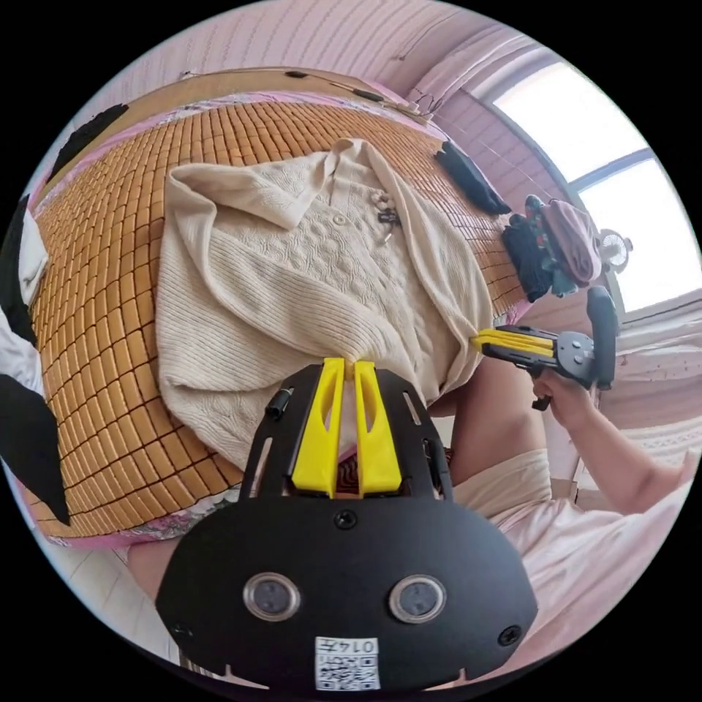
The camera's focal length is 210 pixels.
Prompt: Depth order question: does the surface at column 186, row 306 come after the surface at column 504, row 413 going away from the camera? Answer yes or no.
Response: no

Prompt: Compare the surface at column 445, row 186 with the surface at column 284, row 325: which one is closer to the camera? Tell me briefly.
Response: Pretty sure it's the surface at column 284, row 325.

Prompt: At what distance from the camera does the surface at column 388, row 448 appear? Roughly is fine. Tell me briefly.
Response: Looks like 3 in.

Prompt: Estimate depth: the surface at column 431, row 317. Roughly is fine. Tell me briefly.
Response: Somewhere near 12 in.

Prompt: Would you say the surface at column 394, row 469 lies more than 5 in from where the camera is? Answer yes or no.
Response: no

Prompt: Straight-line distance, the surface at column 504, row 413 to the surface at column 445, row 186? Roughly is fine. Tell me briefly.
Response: I'd say 24 in.

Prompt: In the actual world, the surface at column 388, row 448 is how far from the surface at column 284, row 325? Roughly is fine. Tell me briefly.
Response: 6 in

